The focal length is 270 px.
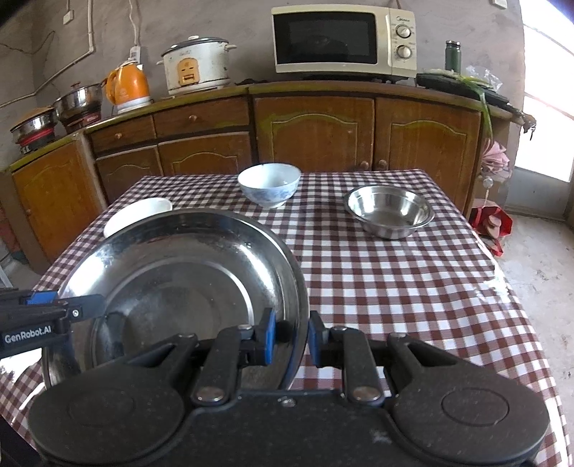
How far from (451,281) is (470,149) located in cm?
62.5

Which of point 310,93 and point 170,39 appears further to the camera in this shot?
point 170,39

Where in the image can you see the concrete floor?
[538, 266]

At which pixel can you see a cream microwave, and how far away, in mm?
[344, 39], 625 mm

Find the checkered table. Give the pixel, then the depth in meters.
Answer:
(394, 272), 0.375 meters

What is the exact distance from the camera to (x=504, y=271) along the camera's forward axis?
93.2 centimetres

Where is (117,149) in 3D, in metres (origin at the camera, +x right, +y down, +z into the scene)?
(-0.703, -0.422, 0.882)

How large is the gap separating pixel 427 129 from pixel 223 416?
0.883 m

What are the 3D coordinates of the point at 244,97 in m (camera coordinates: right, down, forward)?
(-0.139, -0.487, 0.733)

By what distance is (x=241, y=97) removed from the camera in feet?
2.408

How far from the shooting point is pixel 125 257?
0.637 feet

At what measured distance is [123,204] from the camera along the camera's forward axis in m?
0.622

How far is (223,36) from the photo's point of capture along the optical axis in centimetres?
95.7

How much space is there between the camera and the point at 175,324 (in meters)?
0.168

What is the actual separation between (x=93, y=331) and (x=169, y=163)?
89.3 cm

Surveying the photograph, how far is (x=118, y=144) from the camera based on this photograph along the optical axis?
2.840 ft

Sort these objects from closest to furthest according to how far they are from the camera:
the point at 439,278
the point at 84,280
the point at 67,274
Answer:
the point at 84,280, the point at 439,278, the point at 67,274

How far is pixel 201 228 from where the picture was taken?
20.2 cm

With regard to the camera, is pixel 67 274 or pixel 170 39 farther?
pixel 170 39

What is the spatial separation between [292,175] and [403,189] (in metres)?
0.232
